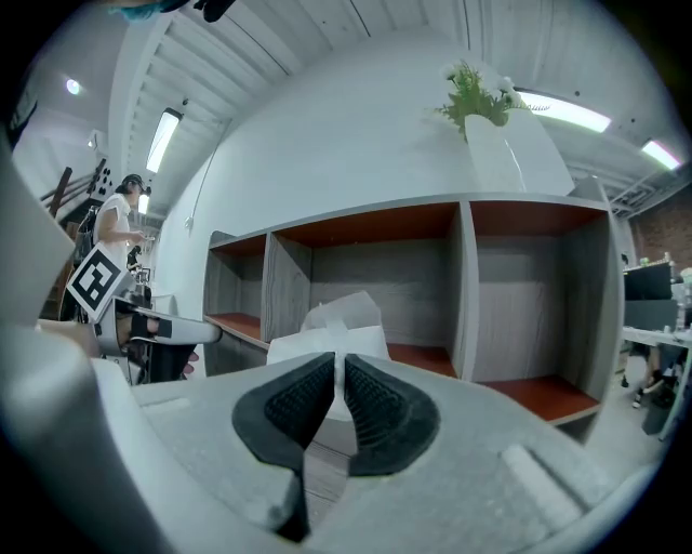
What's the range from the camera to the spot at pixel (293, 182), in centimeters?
46.7 cm
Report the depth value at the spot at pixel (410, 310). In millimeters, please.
290 mm
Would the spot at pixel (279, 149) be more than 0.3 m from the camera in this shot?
yes
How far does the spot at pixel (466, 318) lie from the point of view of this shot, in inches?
5.8 in
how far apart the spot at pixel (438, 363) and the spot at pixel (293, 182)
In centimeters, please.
58.1 cm
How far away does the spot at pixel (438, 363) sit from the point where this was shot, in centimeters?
19.6 cm
